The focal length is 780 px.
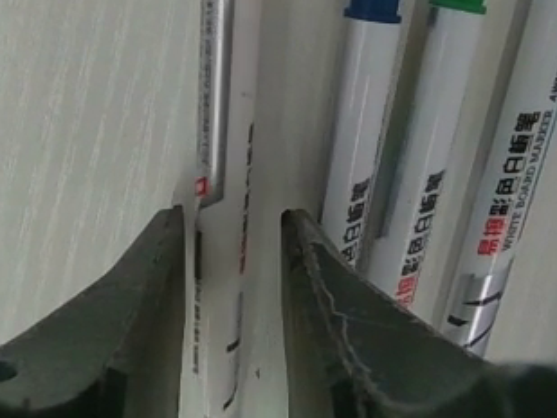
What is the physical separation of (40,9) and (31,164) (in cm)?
3.0

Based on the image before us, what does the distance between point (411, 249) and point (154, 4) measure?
69 millimetres

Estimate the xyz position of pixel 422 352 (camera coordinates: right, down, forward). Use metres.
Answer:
(0.015, 0.015, 0.083)

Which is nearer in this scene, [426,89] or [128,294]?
[128,294]

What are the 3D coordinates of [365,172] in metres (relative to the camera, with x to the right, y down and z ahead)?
(0.016, -0.007, 0.148)

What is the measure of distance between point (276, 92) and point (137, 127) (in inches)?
1.07

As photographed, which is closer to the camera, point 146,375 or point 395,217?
point 146,375

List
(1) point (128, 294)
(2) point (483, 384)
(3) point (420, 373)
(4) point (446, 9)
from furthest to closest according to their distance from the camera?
(4) point (446, 9) → (1) point (128, 294) → (3) point (420, 373) → (2) point (483, 384)

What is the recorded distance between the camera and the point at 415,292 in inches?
6.41

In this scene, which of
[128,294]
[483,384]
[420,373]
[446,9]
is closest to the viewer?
[483,384]

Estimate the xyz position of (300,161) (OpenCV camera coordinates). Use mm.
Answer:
(4, -10, 154)

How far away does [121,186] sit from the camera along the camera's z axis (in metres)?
0.151

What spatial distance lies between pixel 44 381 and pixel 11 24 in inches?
3.38

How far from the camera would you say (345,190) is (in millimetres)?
149

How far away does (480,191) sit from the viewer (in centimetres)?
15.7

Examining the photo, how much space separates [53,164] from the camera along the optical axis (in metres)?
0.147

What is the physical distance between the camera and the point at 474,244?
0.159 meters

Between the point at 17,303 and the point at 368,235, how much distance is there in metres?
0.071

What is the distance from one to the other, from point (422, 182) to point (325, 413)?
0.276 feet

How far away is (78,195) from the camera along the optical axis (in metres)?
0.150

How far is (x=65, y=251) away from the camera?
15.3 cm

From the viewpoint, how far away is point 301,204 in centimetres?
15.6
